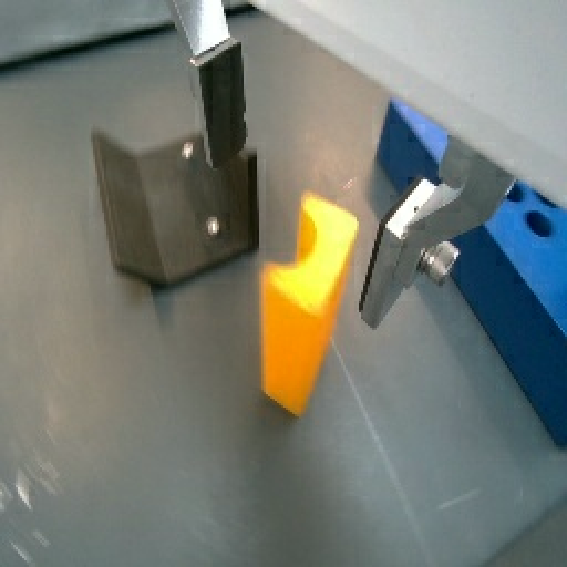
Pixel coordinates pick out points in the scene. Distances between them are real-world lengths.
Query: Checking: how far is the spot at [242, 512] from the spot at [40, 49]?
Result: Approximately 431 millimetres.
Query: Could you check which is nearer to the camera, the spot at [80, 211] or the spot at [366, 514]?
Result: The spot at [366, 514].
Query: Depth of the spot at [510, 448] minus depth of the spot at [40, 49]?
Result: Approximately -167 millimetres.
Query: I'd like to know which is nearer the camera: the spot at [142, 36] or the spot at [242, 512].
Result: The spot at [242, 512].
